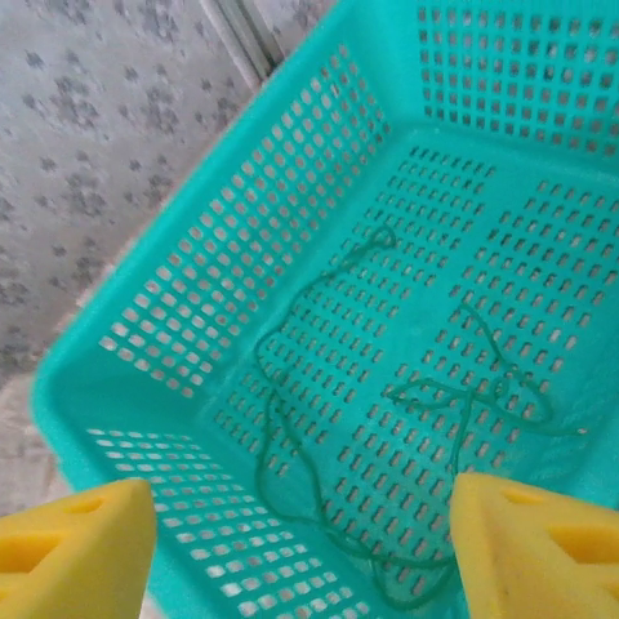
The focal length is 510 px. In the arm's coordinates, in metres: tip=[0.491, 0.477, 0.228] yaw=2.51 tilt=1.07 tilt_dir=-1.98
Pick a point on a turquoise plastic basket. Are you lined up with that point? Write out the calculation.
Turquoise plastic basket: at (270, 168)
Going straight down, the gripper lands at: (457, 583)
Error right in the picture ≈ -0.063 m
Error up in the picture ≈ 0.238 m
Picture right, in the arm's axes = (cos(yaw), sin(yaw)) = (cos(2.51), sin(2.51)) = (-0.807, 0.590)
Picture up, in the arm's axes = (-sin(yaw), cos(yaw)) = (-0.590, -0.807)
Move = error right * picture right + error up * picture up = -0.063 * (-0.807, 0.590) + 0.238 * (-0.590, -0.807) = (-0.090, -0.229) m
Goal = tip + move = (0.491, 0.477) + (-0.090, -0.229) = (0.401, 0.248) m
Distance to move = sqrt((-0.090)^2 + (-0.229)^2) = 0.246 m
Lined up (within 0.02 m)? 0.246 >= 0.02, so no
